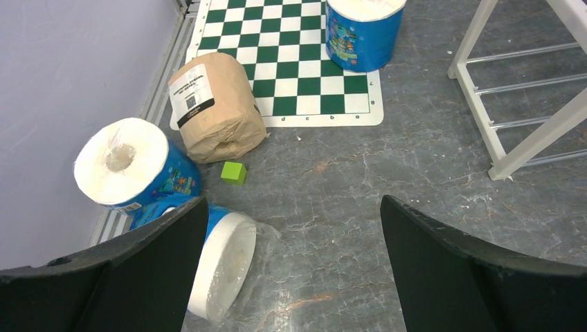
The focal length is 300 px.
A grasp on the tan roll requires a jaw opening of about 100 millimetres.
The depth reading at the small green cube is 403 millimetres.
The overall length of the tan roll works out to 141 millimetres.
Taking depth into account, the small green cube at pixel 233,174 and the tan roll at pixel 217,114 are 87 millimetres apart.
